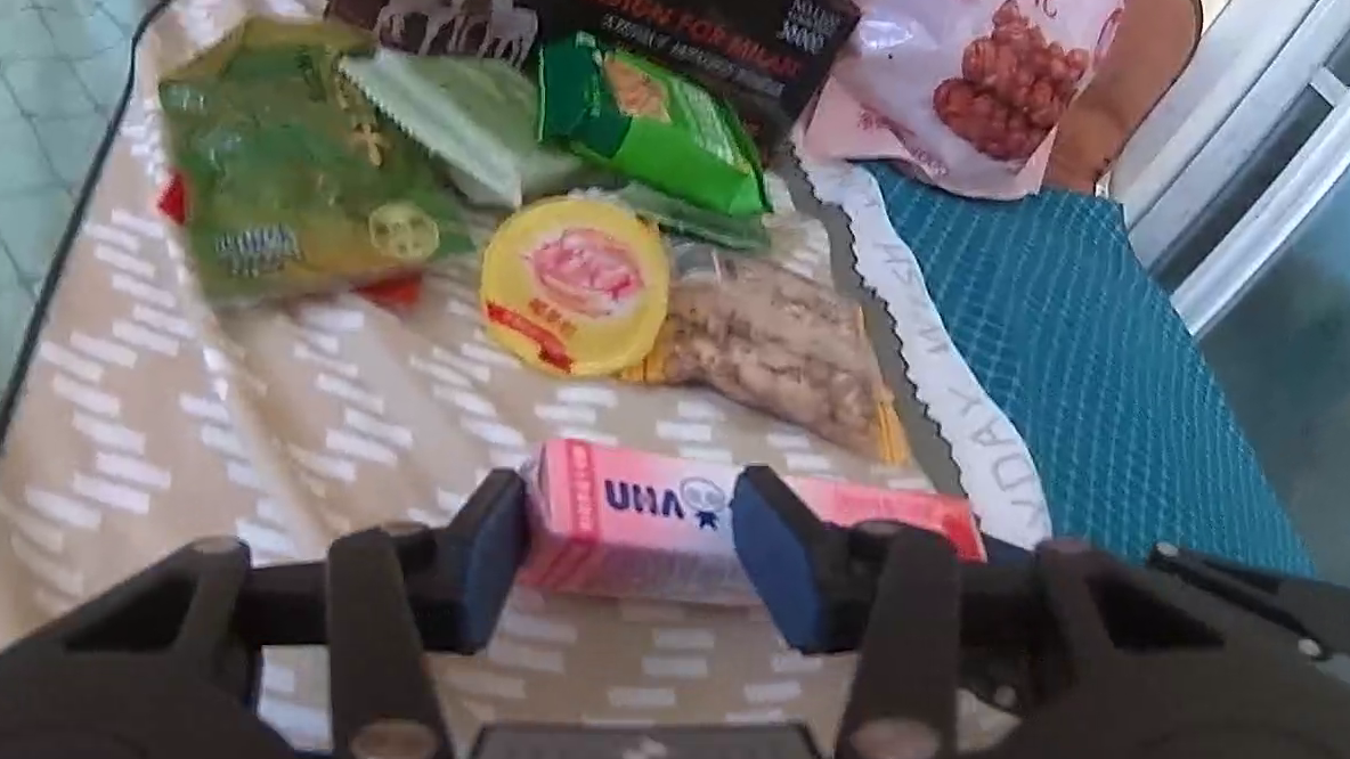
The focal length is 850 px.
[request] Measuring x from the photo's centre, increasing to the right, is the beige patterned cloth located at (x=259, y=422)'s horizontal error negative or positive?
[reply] negative
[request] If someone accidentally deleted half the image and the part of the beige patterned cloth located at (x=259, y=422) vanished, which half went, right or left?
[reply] left
